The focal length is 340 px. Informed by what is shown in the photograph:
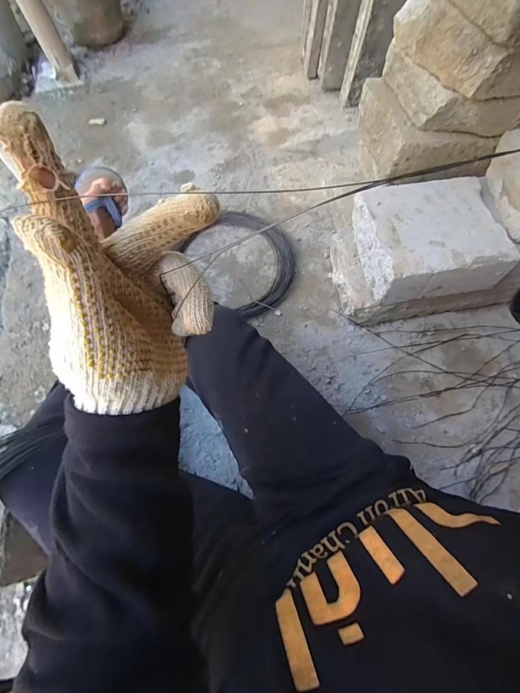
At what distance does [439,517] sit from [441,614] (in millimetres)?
68

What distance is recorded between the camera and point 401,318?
703 millimetres

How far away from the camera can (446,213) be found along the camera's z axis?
22.79 inches

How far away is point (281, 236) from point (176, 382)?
2.143 feet

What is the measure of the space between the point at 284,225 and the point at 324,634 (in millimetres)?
787

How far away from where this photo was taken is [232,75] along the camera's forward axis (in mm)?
1097

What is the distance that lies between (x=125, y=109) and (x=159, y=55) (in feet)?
1.01

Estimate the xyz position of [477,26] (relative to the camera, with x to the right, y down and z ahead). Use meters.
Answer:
(0.313, -0.460, 0.439)

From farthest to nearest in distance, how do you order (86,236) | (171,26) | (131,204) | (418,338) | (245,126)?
1. (171,26)
2. (245,126)
3. (131,204)
4. (418,338)
5. (86,236)

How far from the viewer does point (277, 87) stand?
42.10 inches

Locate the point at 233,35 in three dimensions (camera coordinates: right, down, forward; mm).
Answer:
(-96, -1152, 1191)

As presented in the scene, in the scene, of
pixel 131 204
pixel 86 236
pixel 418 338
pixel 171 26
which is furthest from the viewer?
pixel 171 26

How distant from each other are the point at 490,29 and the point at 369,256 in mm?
352

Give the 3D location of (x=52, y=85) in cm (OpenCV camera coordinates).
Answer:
(-67.0, -85.1, 109.7)

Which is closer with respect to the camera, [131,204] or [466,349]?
[466,349]

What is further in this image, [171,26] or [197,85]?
[171,26]

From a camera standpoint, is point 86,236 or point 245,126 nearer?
point 86,236

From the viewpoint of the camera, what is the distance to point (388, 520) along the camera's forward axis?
277mm

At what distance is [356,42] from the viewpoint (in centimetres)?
85.2

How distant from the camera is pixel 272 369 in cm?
46.2

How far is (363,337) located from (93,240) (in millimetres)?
615

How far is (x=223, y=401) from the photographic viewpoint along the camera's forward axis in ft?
1.59

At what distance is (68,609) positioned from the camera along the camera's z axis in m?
0.21
